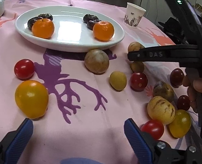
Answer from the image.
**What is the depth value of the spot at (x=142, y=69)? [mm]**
Around 230 mm.

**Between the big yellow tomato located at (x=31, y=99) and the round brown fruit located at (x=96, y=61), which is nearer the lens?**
The big yellow tomato is nearer.

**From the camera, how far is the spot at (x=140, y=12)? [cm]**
36.3 cm or so.

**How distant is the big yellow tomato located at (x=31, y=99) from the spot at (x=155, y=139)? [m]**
Straight line: 0.116 m.

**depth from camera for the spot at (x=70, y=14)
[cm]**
I'd estimate 33.0 cm.

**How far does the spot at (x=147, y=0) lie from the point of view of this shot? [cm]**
Maybe 102.0 cm.

